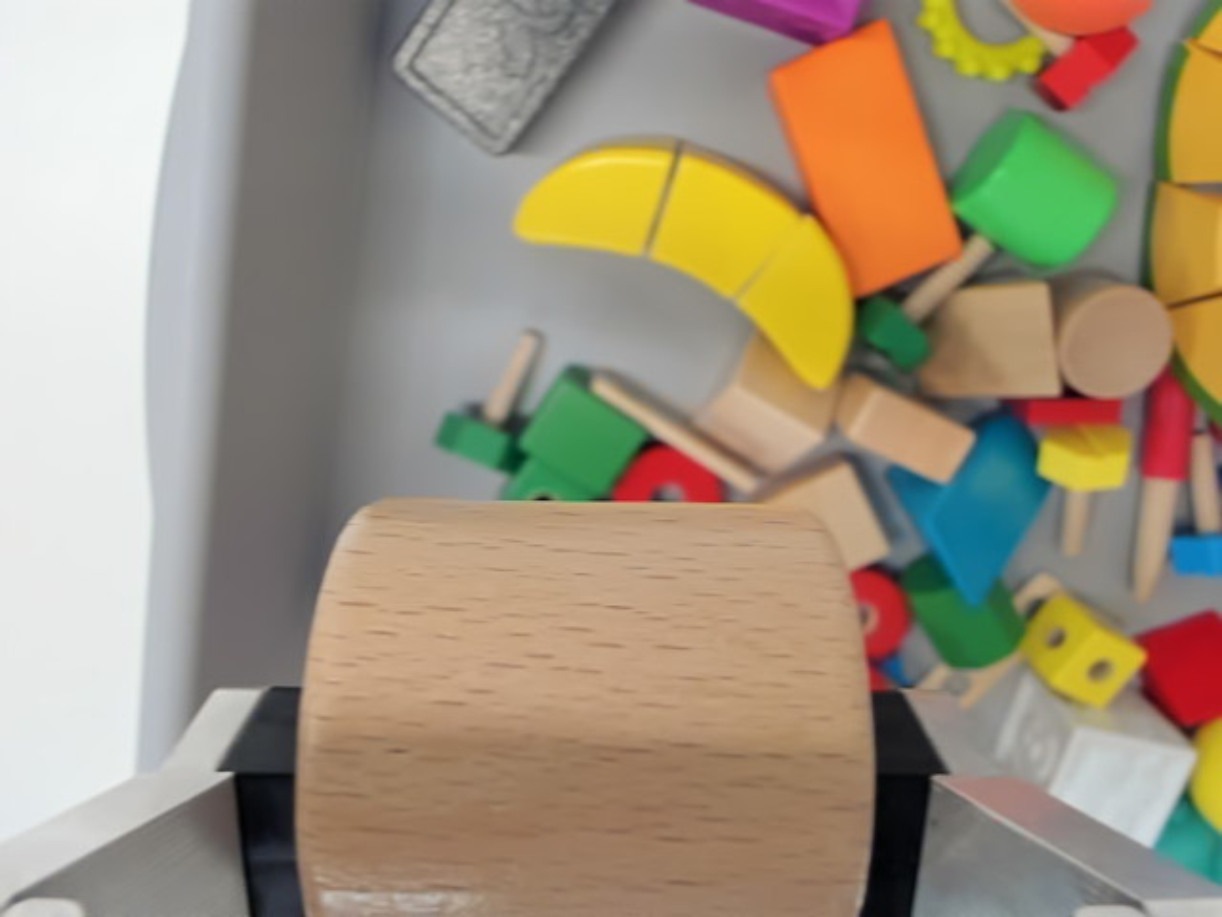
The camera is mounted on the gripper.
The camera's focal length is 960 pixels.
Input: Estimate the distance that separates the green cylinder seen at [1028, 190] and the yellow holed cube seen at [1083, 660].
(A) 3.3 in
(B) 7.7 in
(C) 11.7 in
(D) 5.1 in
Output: B
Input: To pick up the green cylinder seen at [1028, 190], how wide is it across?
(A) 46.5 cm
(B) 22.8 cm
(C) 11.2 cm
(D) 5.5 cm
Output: D
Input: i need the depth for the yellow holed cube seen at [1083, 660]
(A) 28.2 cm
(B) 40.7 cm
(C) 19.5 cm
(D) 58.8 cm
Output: B
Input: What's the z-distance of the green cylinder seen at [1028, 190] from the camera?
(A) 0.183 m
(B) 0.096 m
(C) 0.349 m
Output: C
